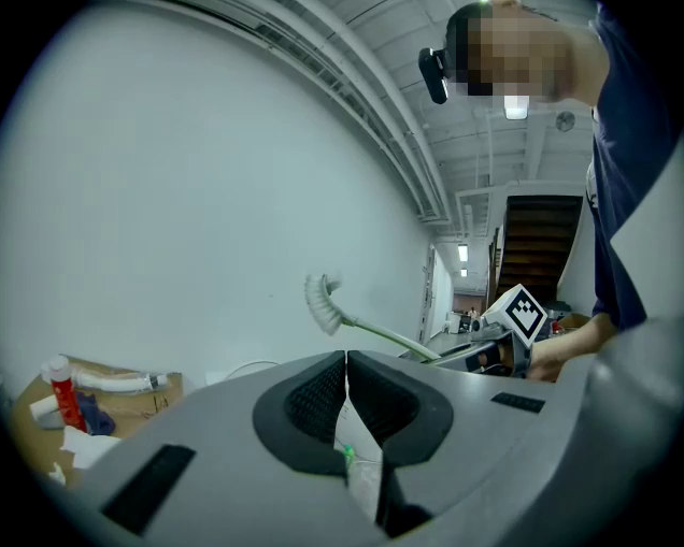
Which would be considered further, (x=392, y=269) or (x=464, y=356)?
(x=392, y=269)

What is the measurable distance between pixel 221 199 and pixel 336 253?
735 millimetres

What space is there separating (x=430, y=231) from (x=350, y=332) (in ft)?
9.188

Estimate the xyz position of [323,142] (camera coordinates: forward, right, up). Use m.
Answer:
(0.950, -0.134, 0.918)

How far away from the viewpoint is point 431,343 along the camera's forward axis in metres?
3.327

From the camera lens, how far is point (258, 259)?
712 millimetres

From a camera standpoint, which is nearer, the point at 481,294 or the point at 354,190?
the point at 354,190

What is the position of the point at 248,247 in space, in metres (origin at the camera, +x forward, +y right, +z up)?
(0.676, -0.423, 0.118)

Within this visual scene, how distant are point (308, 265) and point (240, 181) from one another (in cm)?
56.1

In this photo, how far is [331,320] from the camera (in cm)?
22.1

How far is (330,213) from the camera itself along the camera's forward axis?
1041 millimetres

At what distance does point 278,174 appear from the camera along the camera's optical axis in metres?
0.749

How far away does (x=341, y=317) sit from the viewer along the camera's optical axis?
225mm

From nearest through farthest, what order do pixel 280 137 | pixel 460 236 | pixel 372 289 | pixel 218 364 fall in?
pixel 218 364, pixel 280 137, pixel 372 289, pixel 460 236

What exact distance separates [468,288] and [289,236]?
16.795 feet

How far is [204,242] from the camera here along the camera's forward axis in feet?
1.754

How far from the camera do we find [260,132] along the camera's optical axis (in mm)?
642

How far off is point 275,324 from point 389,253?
1.335 meters

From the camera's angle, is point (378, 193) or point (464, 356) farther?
point (378, 193)

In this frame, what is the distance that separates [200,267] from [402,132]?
1751 millimetres

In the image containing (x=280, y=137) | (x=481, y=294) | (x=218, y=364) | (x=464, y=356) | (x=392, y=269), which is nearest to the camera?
(x=464, y=356)

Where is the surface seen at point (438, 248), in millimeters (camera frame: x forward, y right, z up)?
(3358, 2195, 568)

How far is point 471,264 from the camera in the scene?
145.03 inches
